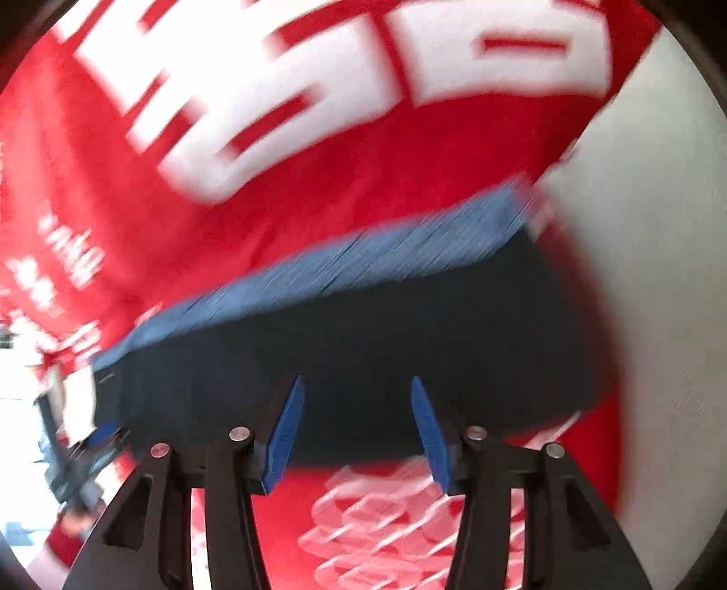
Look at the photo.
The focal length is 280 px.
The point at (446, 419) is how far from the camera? 8.6 cm
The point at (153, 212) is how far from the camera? 19.5 cm
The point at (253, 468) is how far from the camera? 6.7 cm
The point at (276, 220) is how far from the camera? 24.4 cm
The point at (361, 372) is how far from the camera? 19.6 cm
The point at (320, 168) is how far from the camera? 19.0 cm
